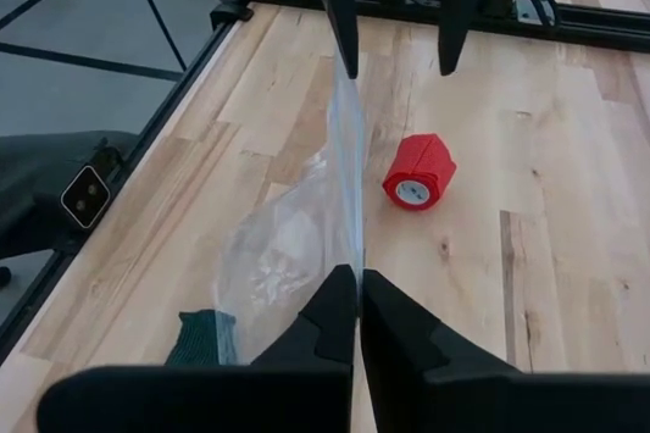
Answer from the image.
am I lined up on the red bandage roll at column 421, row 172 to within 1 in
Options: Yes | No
No
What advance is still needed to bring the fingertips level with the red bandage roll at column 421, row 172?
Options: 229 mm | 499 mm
229 mm
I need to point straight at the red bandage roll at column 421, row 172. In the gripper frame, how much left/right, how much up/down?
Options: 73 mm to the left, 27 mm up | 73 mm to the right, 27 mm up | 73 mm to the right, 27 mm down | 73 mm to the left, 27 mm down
73 mm to the right, 27 mm down
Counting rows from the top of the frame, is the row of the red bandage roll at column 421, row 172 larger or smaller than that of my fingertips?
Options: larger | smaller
smaller
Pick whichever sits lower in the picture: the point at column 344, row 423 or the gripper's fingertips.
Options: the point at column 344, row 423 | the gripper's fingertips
the point at column 344, row 423
